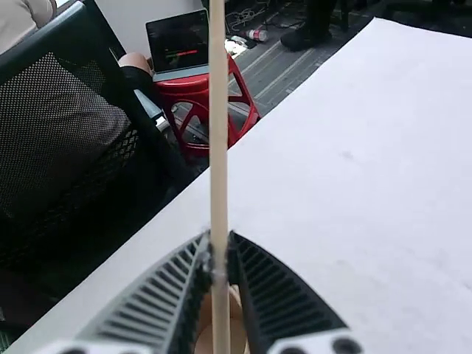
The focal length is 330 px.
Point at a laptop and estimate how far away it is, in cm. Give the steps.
Location: (178, 40)
Edges: (175, 15), (183, 69)
Size in pixels = √((183 − 175)² + (69 − 15)²) = 55 px
True size ≈ 21.1 cm
Depth = focal length × true size ÷ size in pixels = 330 × 21.1 ÷ 55 = 126.6 cm
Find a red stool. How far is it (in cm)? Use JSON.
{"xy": [191, 86], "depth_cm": 127.6}
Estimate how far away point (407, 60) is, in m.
0.552
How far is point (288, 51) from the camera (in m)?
2.070
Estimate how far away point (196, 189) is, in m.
0.509
